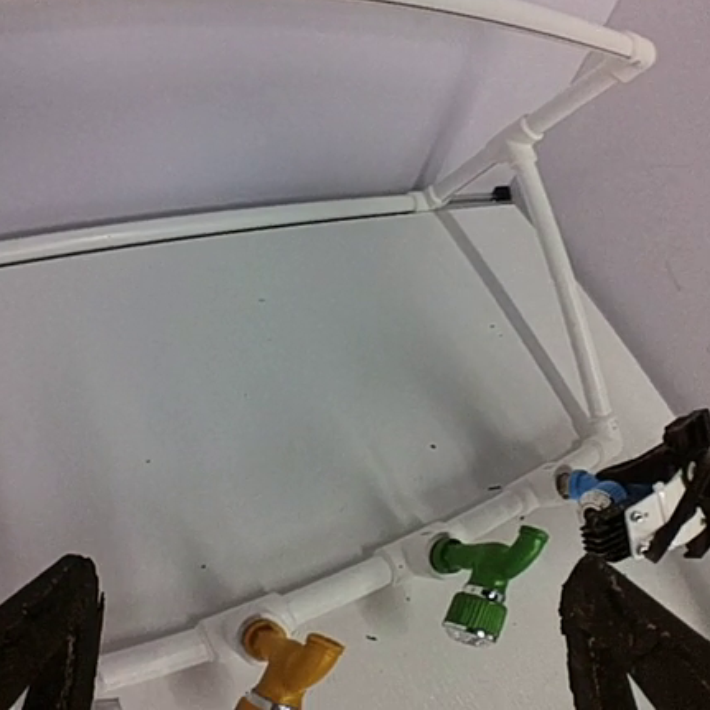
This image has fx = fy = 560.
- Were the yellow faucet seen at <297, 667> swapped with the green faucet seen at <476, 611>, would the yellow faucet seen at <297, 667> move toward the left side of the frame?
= no
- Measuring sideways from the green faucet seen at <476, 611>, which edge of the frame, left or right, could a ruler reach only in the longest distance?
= left
